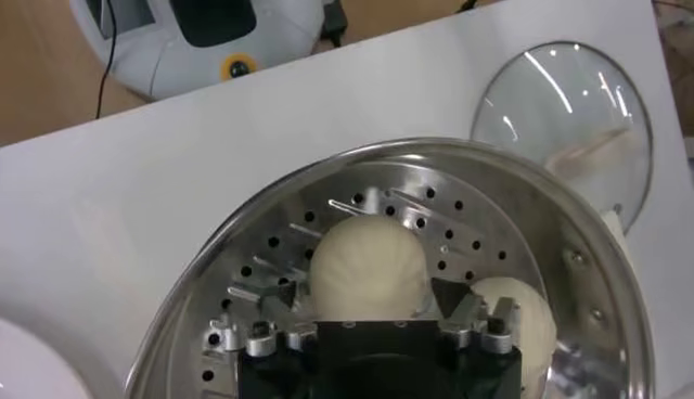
[request] Need depth of point (622, 260) from the camera.
[reply] 20.7 cm
[request] Which of point (643, 290) and point (395, 161) is at the greater distance from the camera?
[reply] Point (643, 290)
[request] Estimate the depth separation of point (331, 130) relative to point (209, 279).
[reply] 17.4 cm
[request] I want to know how far point (16, 132) is from the camera.
[reply] 94.9 cm
[request] Judging from the image, how far is point (331, 130) from point (161, 63)?
[reply] 62.6 cm
[request] How far is point (161, 63) from me, looking through this camera?
[reply] 80.2 cm
